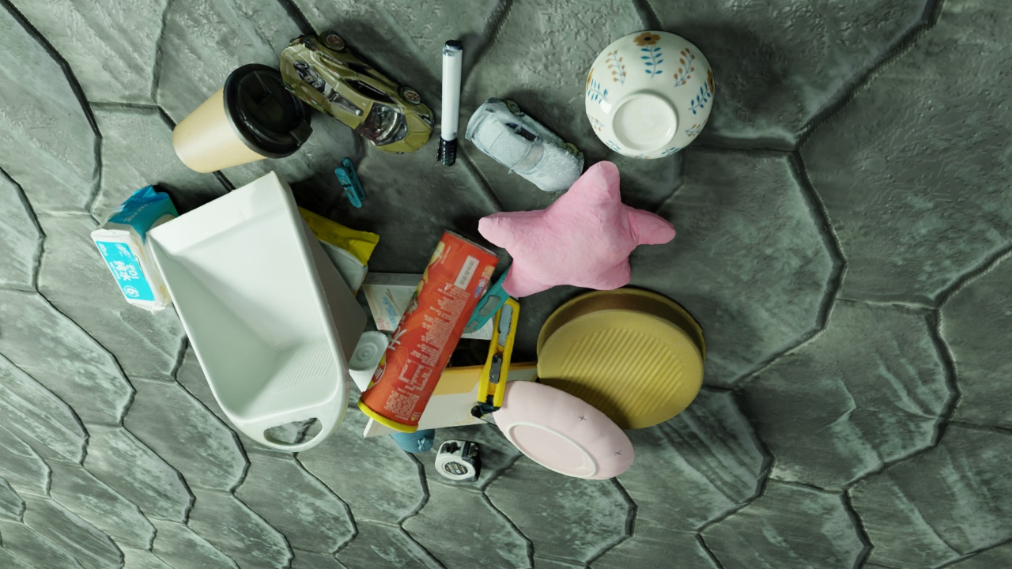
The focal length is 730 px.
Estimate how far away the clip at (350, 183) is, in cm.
78.7
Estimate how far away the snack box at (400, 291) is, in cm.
88.3
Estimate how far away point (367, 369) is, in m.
0.940
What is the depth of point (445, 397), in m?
0.915
